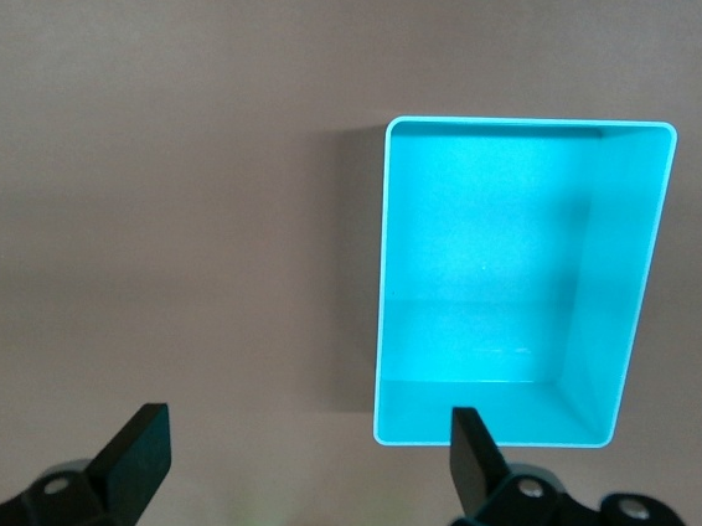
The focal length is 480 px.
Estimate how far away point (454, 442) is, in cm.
14.2
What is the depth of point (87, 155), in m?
0.495
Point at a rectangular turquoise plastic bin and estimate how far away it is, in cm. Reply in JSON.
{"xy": [521, 221], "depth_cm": 51.1}
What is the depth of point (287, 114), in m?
0.483
